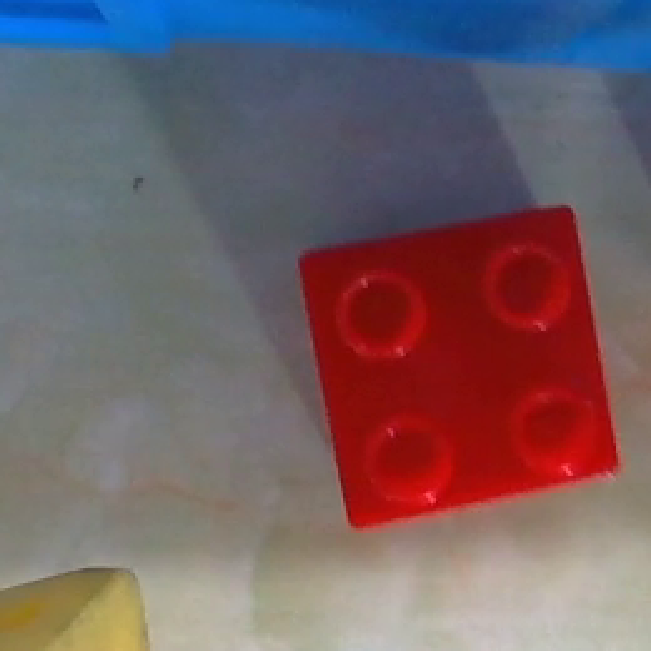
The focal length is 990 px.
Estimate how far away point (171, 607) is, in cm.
12.5
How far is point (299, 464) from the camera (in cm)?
12.7
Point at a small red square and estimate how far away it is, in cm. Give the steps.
Pixel: (454, 334)
Edge pixels: (325, 392), (596, 341)
Span in the image = √((596 - 325)² + (392 - 341)²) = 276 px
Actual span ≈ 3.0 cm
Depth = focal length · actual span / span in the image = 990 · 3.0 / 276 = 10.8 cm
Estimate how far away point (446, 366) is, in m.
0.107
